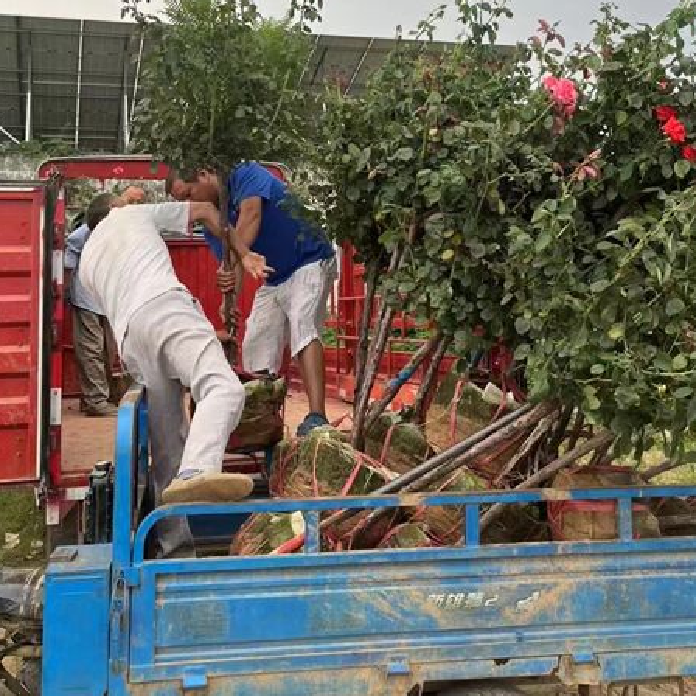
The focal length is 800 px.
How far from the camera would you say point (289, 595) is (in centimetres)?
241

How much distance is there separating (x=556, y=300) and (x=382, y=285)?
2.78 ft

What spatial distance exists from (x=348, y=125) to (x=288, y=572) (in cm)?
175

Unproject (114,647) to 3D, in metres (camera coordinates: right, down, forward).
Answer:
(-0.68, 0.86, 2.33)

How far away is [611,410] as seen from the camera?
237 cm

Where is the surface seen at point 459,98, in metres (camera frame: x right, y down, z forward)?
(0.41, -0.93, 2.96)

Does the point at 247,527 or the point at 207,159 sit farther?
the point at 207,159

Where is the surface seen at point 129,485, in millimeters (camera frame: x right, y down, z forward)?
(-648, 407, 2376)

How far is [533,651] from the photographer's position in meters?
2.53

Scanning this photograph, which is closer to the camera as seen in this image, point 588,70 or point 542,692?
point 588,70

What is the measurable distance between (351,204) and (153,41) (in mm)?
1263

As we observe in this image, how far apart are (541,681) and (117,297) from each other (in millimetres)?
2084

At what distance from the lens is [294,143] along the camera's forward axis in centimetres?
361

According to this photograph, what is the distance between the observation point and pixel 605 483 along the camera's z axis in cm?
283

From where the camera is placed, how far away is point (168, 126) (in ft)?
11.8

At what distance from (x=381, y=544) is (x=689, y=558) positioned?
1.00 metres

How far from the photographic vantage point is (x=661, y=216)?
2.53 meters

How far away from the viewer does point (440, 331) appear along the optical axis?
2.97 m

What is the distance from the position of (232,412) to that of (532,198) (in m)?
1.31

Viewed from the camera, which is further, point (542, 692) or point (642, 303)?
point (542, 692)

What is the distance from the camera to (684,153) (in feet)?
8.62

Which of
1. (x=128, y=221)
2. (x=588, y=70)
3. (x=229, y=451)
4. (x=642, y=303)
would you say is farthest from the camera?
(x=229, y=451)

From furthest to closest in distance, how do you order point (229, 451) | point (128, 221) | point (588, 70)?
point (229, 451), point (128, 221), point (588, 70)
